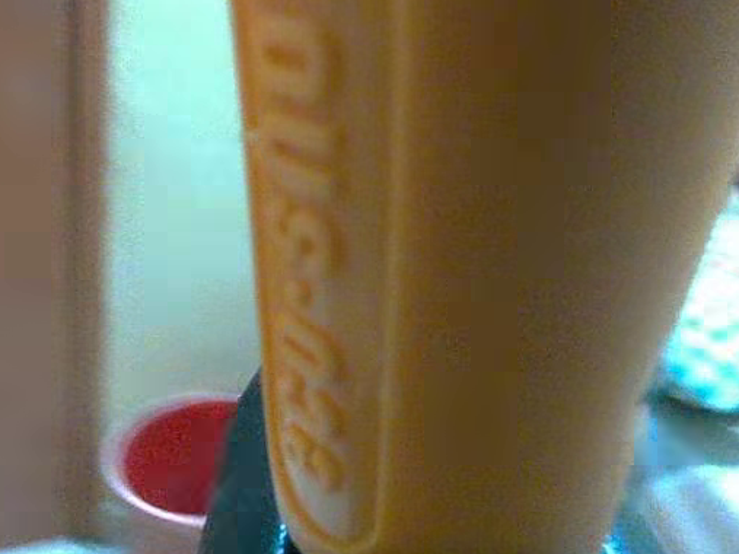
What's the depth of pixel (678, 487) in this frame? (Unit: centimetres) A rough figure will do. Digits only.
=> 60
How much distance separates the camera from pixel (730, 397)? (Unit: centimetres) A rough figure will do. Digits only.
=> 58
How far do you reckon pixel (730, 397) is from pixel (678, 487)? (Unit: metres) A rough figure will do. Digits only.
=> 0.10
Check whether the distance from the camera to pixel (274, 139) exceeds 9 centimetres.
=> No.
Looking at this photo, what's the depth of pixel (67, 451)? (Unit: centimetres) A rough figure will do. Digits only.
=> 89
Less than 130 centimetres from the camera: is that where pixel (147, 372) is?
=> Yes.
